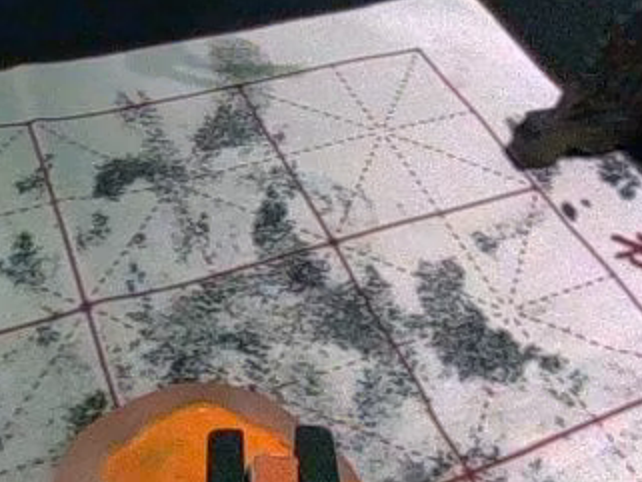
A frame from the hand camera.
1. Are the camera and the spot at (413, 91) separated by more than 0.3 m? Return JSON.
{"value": true}
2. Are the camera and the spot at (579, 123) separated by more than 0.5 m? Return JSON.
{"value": false}
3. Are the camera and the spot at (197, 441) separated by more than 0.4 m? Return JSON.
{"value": false}
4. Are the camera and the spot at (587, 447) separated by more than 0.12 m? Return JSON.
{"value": true}
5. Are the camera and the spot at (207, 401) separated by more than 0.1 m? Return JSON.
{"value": true}
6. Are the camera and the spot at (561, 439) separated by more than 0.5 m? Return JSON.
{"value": false}
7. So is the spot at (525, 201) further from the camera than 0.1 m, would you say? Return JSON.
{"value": true}
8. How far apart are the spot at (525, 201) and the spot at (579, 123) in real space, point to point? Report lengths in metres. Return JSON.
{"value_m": 0.040}
